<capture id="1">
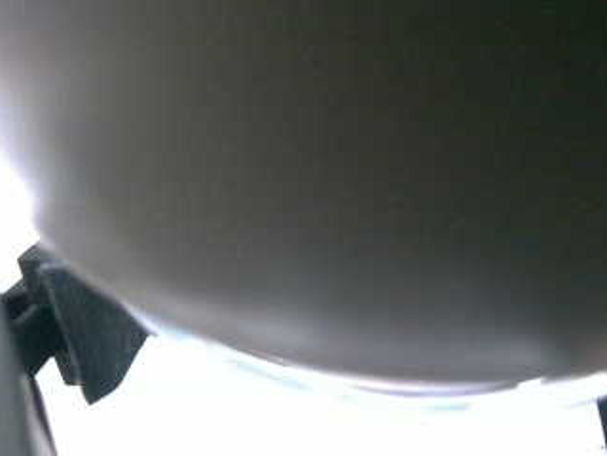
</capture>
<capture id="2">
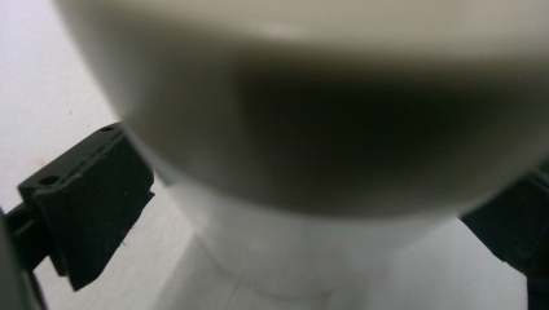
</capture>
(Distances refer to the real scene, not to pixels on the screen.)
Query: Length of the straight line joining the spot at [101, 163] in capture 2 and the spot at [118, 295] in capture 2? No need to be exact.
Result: Just about 72 mm.
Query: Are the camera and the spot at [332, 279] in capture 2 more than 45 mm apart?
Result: Yep.
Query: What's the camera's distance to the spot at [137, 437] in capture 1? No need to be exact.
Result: The spot at [137, 437] in capture 1 sits about 169 mm away.
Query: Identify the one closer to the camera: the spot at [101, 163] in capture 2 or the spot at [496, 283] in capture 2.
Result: The spot at [101, 163] in capture 2 is closer.
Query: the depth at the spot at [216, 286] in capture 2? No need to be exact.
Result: Somewhere near 110 mm.
